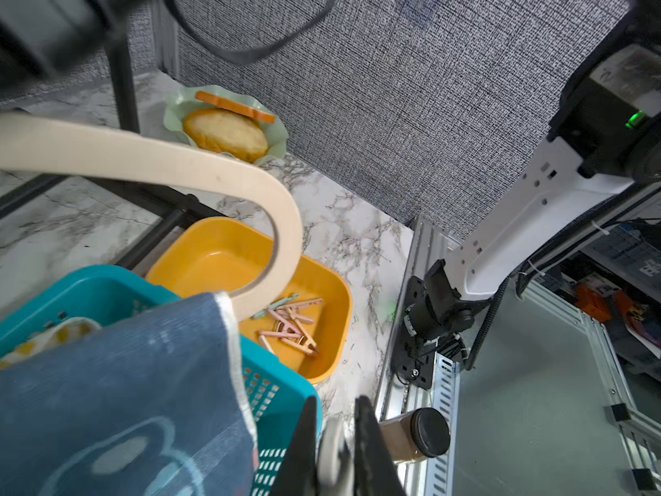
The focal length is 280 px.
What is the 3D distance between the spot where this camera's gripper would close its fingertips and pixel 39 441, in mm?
107

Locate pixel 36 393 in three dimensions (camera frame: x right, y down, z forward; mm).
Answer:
(-104, 48, 97)

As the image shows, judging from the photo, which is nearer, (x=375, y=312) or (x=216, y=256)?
(x=216, y=256)

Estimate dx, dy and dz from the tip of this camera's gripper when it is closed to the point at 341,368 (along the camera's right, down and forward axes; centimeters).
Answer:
(1.5, 11.0, 30.1)

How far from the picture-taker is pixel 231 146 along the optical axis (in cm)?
49.9

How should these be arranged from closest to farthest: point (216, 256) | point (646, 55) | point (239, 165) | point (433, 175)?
point (239, 165) → point (646, 55) → point (216, 256) → point (433, 175)

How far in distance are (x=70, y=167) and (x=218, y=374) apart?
102 millimetres

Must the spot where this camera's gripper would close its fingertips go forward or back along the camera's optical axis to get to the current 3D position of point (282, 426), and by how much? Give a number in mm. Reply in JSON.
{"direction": "forward", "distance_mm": 174}

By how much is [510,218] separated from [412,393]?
27.5 centimetres

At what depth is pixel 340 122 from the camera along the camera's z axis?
634 millimetres

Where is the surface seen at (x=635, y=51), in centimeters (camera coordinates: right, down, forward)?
(20.8, -12.7, 19.1)

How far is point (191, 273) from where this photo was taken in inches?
15.14

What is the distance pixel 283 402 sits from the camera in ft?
0.892

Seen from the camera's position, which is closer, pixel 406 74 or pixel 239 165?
pixel 239 165

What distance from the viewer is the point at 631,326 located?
1798mm

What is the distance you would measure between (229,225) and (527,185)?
0.357 meters

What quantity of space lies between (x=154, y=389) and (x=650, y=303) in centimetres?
290.1

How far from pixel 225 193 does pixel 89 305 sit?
0.766 ft

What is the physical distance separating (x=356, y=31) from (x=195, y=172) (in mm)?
556

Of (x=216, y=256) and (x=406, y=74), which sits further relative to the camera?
(x=406, y=74)

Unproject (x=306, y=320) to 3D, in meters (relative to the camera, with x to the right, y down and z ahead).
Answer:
(-0.035, 0.101, 0.407)

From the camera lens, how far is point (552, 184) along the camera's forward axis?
24.4cm

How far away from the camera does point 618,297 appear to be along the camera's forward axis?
188.7 cm

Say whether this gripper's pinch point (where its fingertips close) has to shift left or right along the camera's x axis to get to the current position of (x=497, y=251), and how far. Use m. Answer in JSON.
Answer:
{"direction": "right", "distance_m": 0.184}

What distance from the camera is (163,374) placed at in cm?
12.2

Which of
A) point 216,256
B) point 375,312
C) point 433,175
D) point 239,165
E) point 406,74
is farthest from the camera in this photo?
point 433,175

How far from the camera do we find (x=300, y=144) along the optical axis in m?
0.696
